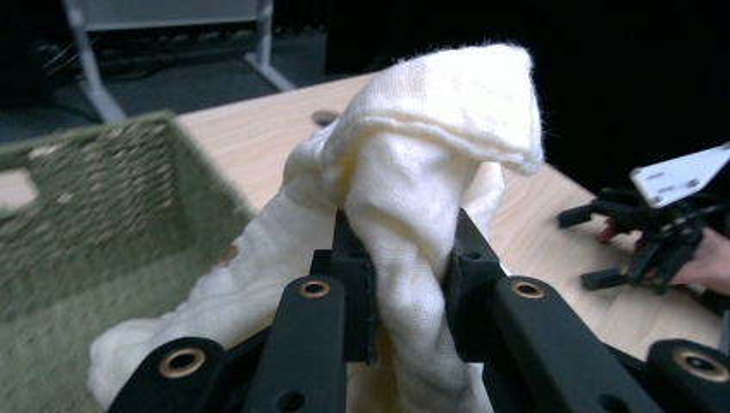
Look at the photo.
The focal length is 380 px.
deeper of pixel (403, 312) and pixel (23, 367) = pixel (23, 367)
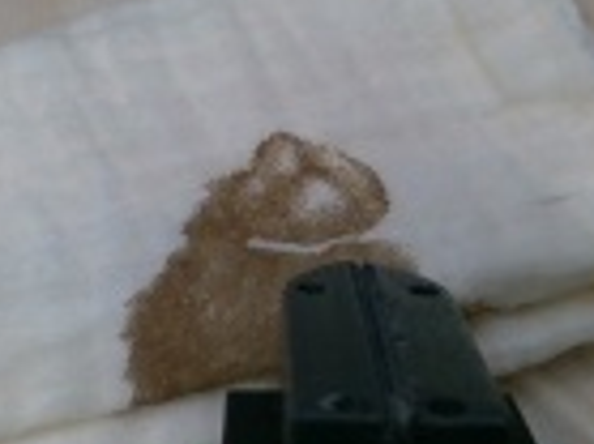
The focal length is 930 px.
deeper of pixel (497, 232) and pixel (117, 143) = pixel (117, 143)
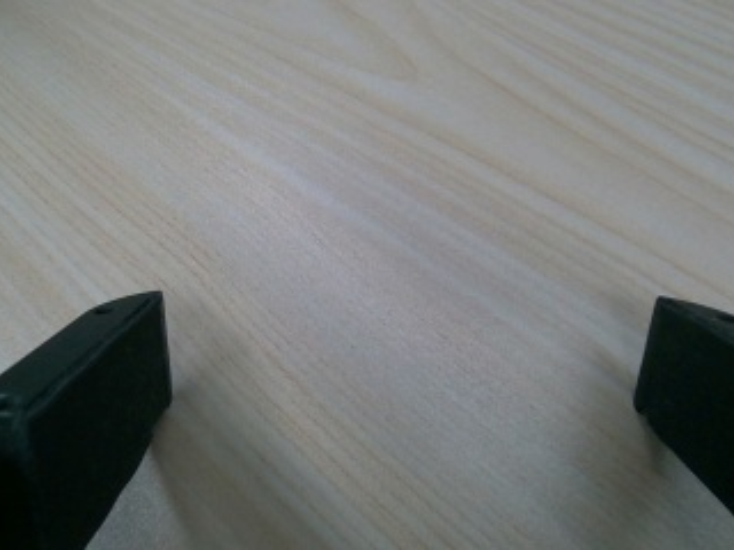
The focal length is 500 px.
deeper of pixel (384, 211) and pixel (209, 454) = pixel (384, 211)
